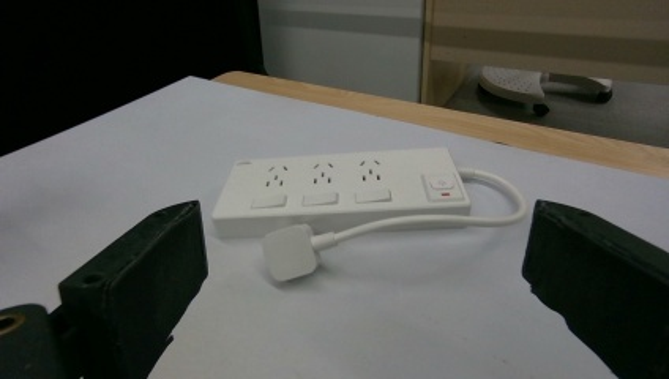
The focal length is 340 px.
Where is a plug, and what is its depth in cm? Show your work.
Location: (291, 256)
Endpoints: (284, 227), (296, 276)
Size in the image = √((296 − 284)² + (276 − 227)²) = 50 px
Physical size ≈ 3.6 cm
Depth = focal length × physical size ÷ size in the image = 340 × 3.6 ÷ 50 = 24.5 cm
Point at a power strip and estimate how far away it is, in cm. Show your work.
Location: (340, 191)
Endpoints: (218, 200), (461, 184)
Size in the image = √((461 − 218)² + (200 − 184)²) = 244 px
Physical size ≈ 20.9 cm
Depth = focal length × physical size ÷ size in the image = 340 × 20.9 ÷ 244 = 29.1 cm
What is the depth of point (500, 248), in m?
0.261
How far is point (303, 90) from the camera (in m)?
0.592
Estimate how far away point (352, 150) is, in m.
0.389
